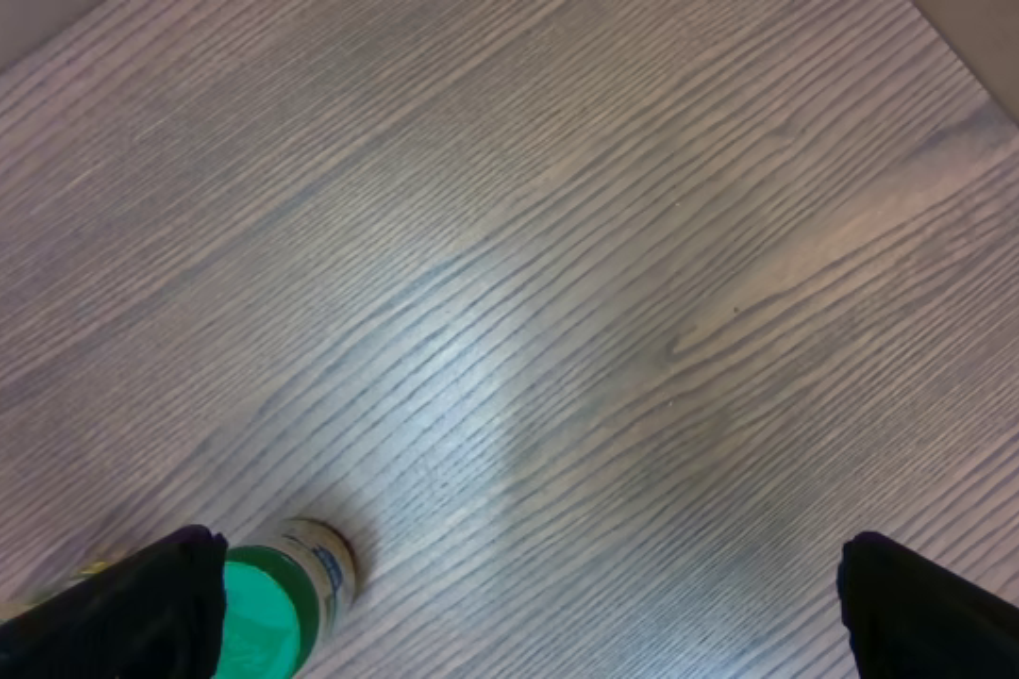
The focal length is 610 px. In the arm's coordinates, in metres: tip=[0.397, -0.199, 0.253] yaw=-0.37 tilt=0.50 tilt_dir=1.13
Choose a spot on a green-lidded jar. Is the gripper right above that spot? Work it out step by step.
Green-lidded jar: pixel (291, 572)
Going straight down, the gripper lands at: (532, 430)
Offset right in the picture ~ -0.108 m
Offset up in the picture ~ -0.058 m
Picture right, in the arm's axes = (cos(yaw), sin(yaw)) = (cos(-0.37), sin(-0.37)) = (0.932, -0.362)
Picture up, in the arm's axes = (-sin(yaw), cos(yaw)) = (0.362, 0.932)
Move = offset right * picture right + offset up * picture up = -0.108 * (0.932, -0.362) + (-0.058) * (0.362, 0.932) = (-0.122, -0.015) m
Goal = tip + move = (0.397, -0.199) + (-0.122, -0.015) = (0.275, -0.214) m
Distance to move = sqrt((-0.122)**2 + (-0.015)**2) = 0.123 m
Lined up (within 0.02 m)? 0.123 >= 0.02, so no
